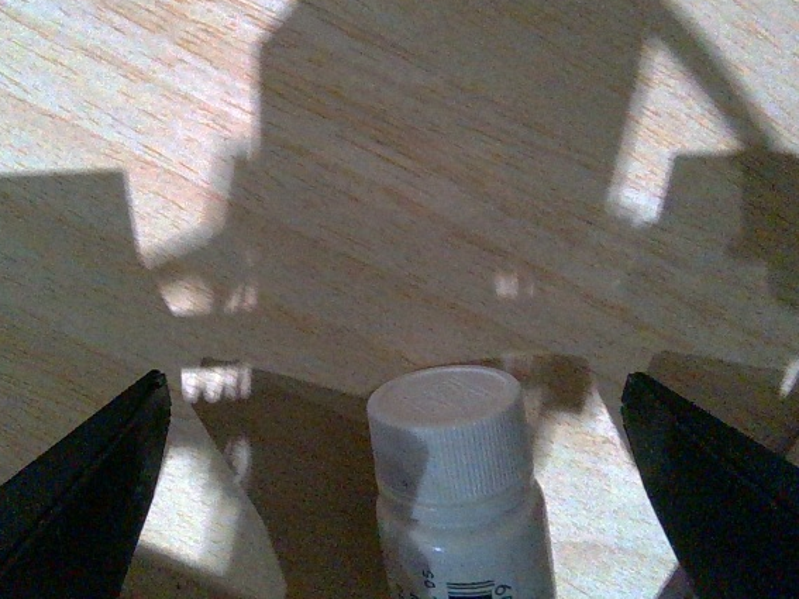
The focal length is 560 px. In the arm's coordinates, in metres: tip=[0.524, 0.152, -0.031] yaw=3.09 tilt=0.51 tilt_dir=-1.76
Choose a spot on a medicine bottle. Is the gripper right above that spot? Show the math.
Medicine bottle: at (448, 436)
Spot straight below the gripper: (390, 390)
Offset right in the image ≈ 0.008 m
Offset up in the image ≈ -0.005 m
Image right, in the arm's axes = (cos(yaw), sin(yaw)) = (cos(3.09), sin(3.09)) = (-0.999, 0.052)
Image up, in the arm's axes = (-sin(yaw), cos(yaw)) = (-0.052, -0.999)
Move = offset right × image right + offset up × image up = 0.008 × (-0.999, 0.052) + (-0.005) × (-0.052, -0.999) = (-0.008, 0.005) m
New position = tip + move = (0.524, 0.152) + (-0.008, 0.005) = (0.516, 0.157) m
Length of the move = √((-0.008)² + 0.005²) = 0.009 m
Lined up (within 0.02 m)? 0.009 < 0.02, so yes
